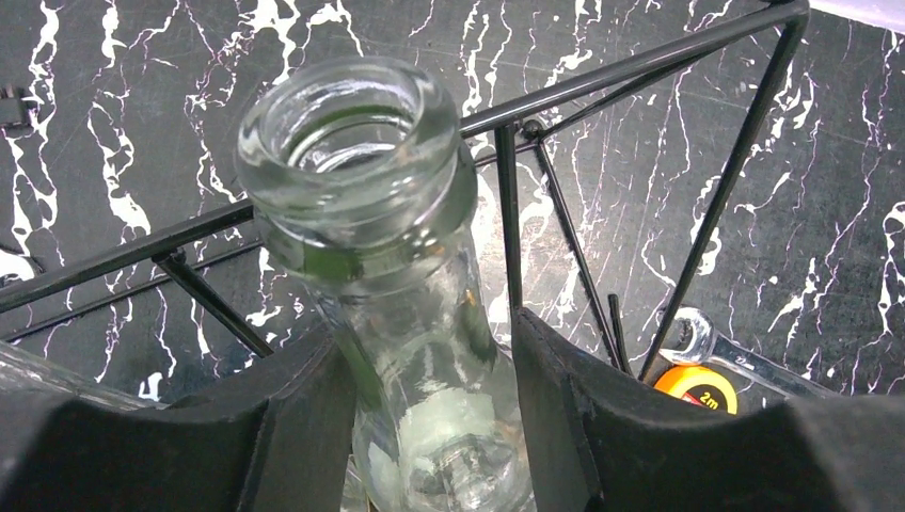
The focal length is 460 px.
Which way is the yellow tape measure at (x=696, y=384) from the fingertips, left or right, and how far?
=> 17.7 centimetres right
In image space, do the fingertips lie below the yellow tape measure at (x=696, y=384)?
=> no
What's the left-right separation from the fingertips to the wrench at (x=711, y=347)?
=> 19.5 centimetres right
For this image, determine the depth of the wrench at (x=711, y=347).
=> 33.0 centimetres
